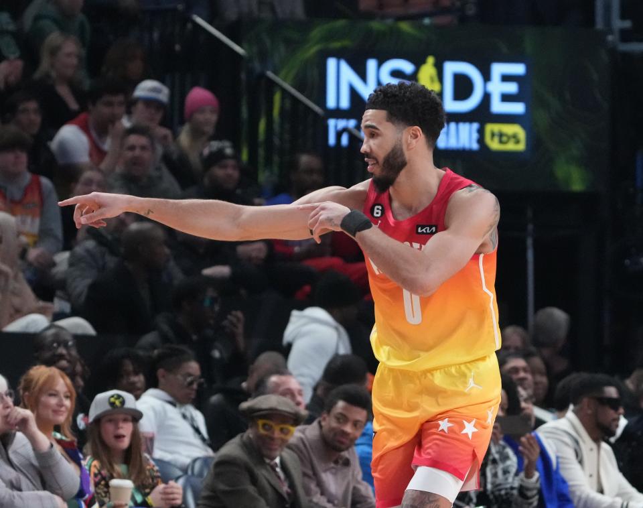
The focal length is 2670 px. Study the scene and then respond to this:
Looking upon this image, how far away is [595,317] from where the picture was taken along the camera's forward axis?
29438mm

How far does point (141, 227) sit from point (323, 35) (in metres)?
9.32

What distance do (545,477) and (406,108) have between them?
797cm

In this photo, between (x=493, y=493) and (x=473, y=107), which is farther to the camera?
(x=473, y=107)

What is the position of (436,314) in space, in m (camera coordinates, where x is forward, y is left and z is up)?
(10.25, -0.44, -0.23)

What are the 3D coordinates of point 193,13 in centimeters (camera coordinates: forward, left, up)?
(2702, 129, 243)

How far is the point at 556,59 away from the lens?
2883 cm

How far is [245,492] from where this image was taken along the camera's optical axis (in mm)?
15086

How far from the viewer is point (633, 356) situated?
28.1m

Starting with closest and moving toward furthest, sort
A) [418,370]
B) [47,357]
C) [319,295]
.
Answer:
1. [418,370]
2. [47,357]
3. [319,295]

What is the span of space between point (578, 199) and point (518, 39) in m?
1.99

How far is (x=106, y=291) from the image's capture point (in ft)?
61.2

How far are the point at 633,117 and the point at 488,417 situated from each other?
20000 millimetres

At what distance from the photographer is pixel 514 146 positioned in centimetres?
2827

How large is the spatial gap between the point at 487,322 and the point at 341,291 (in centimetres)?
1073

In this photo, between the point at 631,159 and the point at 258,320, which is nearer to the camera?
the point at 258,320

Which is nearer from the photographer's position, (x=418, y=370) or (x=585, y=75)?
(x=418, y=370)

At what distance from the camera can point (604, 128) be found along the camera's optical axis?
29157 mm

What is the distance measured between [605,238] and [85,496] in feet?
50.8

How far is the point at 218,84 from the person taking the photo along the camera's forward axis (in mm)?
26940

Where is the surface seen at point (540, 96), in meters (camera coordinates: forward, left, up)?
(28.55, -2.34, 1.69)

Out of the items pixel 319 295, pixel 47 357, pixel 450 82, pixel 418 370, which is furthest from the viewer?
pixel 450 82

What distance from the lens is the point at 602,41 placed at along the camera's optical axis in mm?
28876
